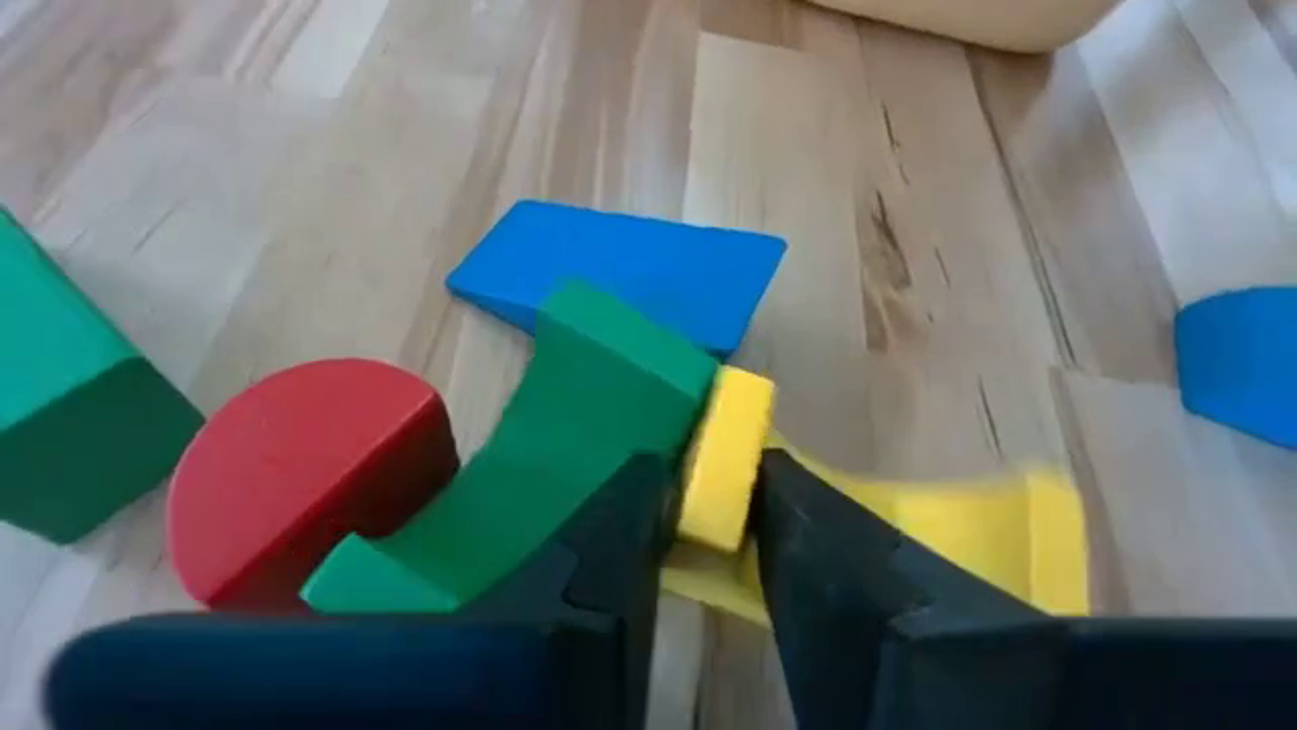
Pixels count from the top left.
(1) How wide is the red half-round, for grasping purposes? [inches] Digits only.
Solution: 1.0
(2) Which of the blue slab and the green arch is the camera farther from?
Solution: blue slab
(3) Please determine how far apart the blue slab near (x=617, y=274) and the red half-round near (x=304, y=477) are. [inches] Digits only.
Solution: 2.5
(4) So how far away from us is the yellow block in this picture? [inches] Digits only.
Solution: 3.7
